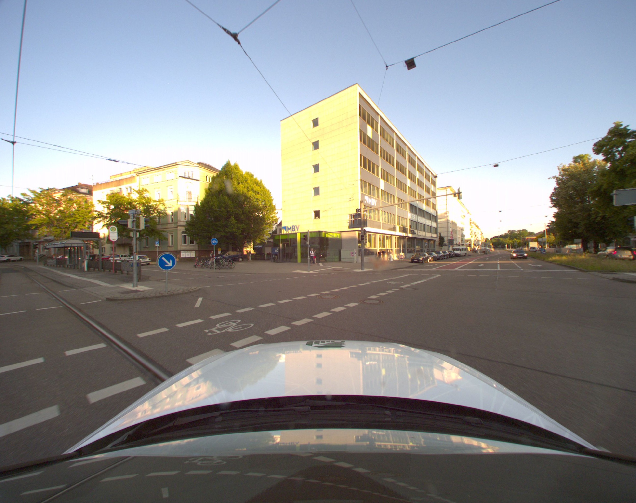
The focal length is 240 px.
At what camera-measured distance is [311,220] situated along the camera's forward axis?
3492cm

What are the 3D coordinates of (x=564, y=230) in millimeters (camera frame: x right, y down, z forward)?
(56849, -4571, 55907)

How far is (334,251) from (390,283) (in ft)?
63.7

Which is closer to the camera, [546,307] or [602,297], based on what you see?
[546,307]

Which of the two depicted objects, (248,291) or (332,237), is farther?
(332,237)

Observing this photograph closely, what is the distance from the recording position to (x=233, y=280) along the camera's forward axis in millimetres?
14247

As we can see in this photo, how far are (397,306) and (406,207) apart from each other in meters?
44.1

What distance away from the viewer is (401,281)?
12.3 m

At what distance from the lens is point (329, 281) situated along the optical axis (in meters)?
12.8

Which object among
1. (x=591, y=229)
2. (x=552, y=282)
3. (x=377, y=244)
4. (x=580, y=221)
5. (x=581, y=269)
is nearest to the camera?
(x=552, y=282)

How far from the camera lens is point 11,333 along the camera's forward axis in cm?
483

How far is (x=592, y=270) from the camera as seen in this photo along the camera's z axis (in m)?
15.3

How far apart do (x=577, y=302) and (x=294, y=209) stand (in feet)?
109

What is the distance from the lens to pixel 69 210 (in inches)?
1752

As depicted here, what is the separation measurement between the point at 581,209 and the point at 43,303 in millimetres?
66769

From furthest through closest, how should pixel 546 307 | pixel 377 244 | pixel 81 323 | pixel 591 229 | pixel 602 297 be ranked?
pixel 591 229
pixel 377 244
pixel 602 297
pixel 546 307
pixel 81 323

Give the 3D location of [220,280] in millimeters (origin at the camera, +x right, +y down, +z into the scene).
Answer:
(-5801, 1717, 13563)

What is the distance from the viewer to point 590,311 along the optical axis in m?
5.62

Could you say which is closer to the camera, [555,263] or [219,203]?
[555,263]

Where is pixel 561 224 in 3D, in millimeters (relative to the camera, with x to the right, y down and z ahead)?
(54500, -5819, 54194)

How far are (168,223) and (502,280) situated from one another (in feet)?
148

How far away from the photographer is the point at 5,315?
20.9 feet

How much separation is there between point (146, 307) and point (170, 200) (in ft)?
131
